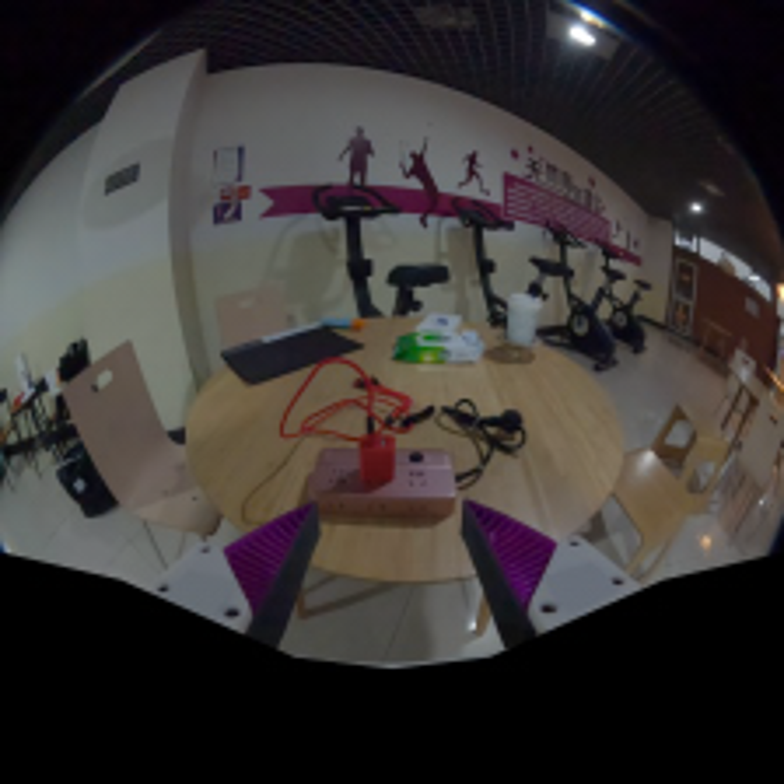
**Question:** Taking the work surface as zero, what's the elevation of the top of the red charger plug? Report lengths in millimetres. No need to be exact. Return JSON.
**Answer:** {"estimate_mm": 80}

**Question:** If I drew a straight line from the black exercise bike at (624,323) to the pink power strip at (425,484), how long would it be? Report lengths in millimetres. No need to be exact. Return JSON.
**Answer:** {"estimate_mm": 4649}

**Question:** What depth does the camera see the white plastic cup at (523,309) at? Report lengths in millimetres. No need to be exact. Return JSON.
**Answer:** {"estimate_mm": 677}

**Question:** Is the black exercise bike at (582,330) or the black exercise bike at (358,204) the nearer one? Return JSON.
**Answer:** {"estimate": "black exercise bike at (358,204)"}

